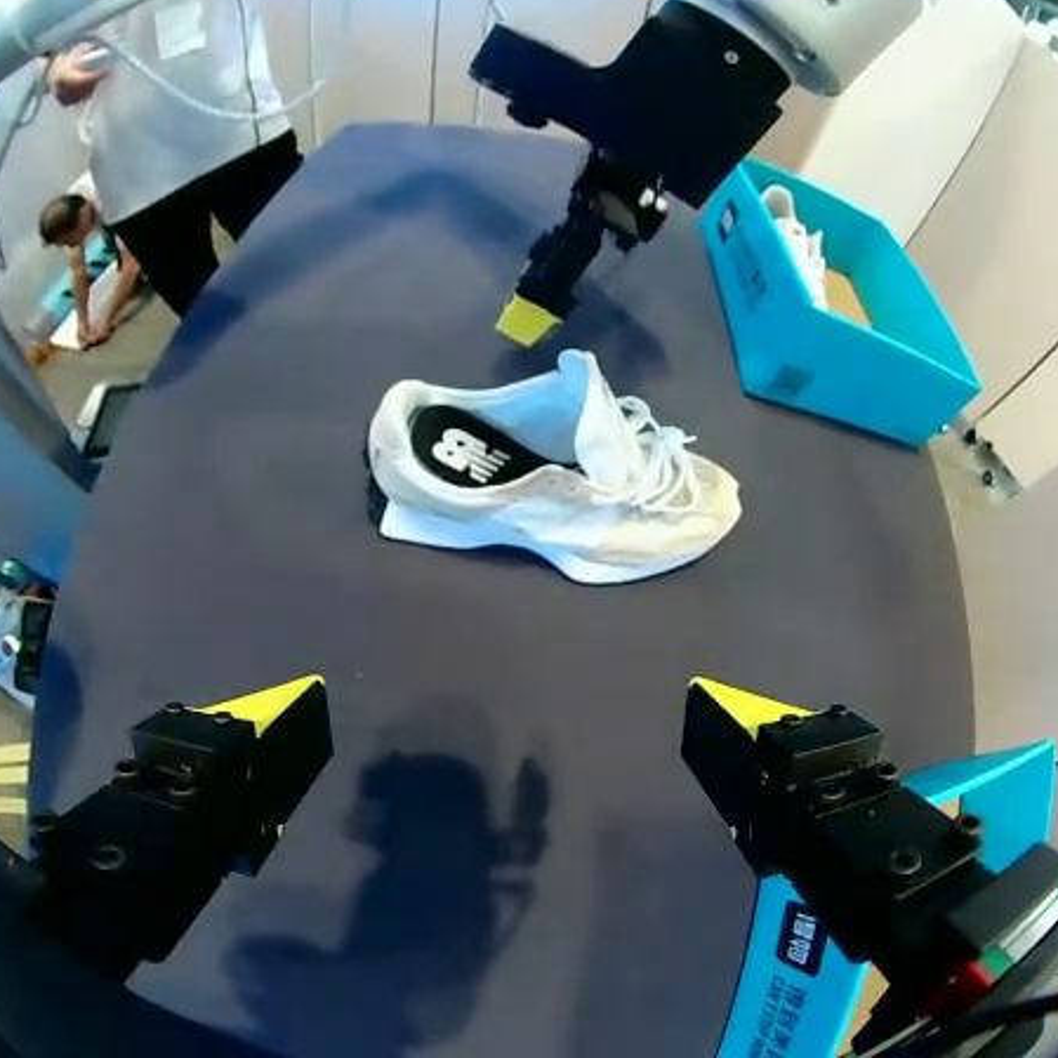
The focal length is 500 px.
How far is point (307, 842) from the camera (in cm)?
27.2
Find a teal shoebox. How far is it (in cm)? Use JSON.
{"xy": [830, 328], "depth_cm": 37.7}
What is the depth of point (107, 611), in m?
0.318
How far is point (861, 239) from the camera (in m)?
0.574
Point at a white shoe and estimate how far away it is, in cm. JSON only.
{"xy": [599, 496], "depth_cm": 31.5}
